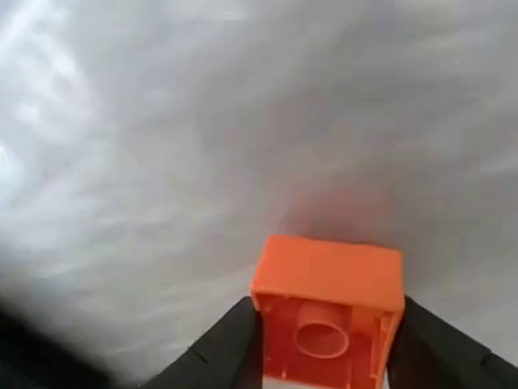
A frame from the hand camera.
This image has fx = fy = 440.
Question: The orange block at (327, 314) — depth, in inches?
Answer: 3.6 inches

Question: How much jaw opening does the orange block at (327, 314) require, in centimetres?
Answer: 3.0 centimetres

